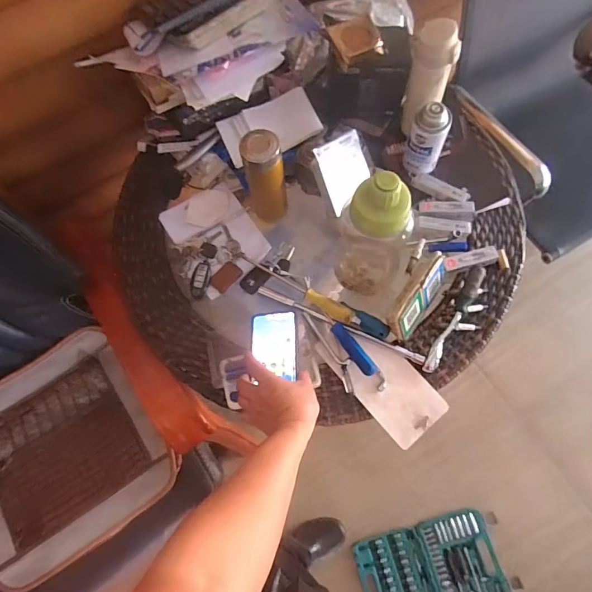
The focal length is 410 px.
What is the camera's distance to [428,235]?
2.492 feet

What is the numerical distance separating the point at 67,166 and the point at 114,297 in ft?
1.281

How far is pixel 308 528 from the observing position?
3.946ft

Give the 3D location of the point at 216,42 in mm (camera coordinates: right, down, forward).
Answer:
(-133, -426, 682)

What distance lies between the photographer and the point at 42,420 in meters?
0.945

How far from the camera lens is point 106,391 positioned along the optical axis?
941mm

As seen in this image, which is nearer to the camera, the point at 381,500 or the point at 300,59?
the point at 300,59

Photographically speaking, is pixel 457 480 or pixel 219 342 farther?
pixel 457 480

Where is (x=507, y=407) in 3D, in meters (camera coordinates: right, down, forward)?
(0.707, 0.374, 1.356)

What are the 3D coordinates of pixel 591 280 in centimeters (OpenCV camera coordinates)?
(113.2, -6.1, 155.9)

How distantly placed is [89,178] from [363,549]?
1.312 meters

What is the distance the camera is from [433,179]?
2.575ft

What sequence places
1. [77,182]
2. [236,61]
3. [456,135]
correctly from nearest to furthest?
[236,61] → [456,135] → [77,182]

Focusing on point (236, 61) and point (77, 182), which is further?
point (77, 182)

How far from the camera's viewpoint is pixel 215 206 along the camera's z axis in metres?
0.826

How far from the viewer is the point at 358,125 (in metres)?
0.815

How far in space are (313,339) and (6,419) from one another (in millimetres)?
764

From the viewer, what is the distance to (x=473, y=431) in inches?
52.91

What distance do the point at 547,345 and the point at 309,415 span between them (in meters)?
1.340

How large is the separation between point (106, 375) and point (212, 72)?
0.679 meters

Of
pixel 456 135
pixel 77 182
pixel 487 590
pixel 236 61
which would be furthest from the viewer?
pixel 487 590

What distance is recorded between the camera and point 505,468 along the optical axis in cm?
131.0

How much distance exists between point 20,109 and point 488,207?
0.951m
